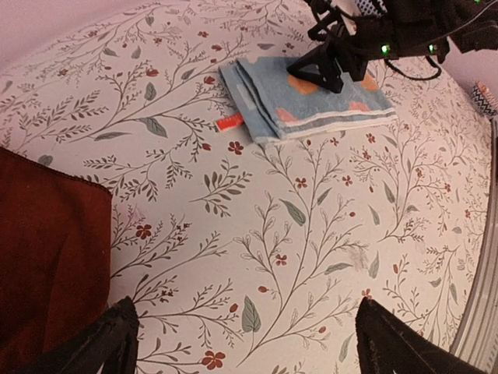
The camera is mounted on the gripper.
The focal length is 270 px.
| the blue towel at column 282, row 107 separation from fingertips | 268 mm. |
